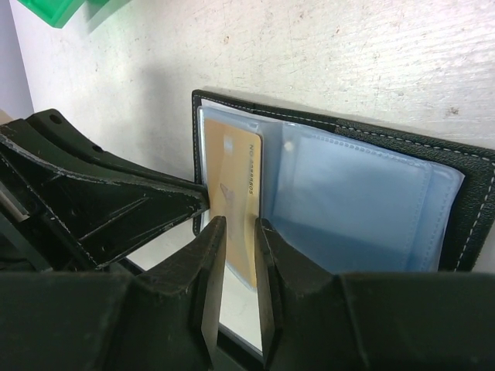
With x increasing rightward, is the step dx from the card holder near (472, 214) to the image centre positive? -> no
Hooking the card holder near (472, 214) and towing it rightward across the picture would take it which way, toward the centre or away from the centre? -> away from the centre
